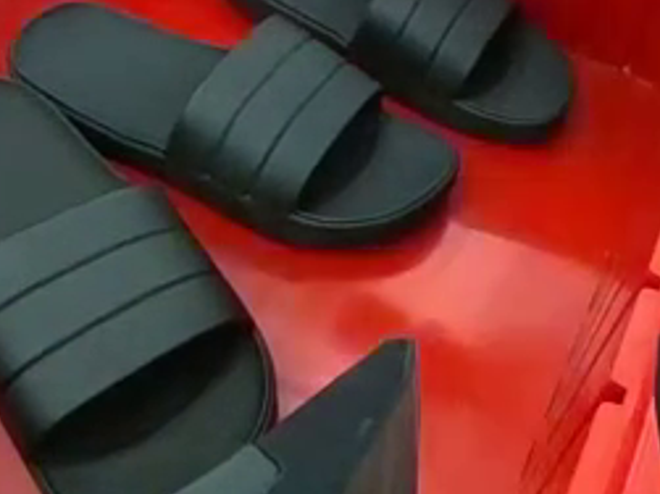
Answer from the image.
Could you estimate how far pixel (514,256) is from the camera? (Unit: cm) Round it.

Estimated at 43 cm.

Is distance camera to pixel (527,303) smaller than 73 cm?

yep

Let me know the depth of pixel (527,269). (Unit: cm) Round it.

Its depth is about 42 cm.

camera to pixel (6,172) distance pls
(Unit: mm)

411 mm from the camera.

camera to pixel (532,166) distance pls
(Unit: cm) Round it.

Looks like 47 cm.

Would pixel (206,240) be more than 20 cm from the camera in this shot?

yep

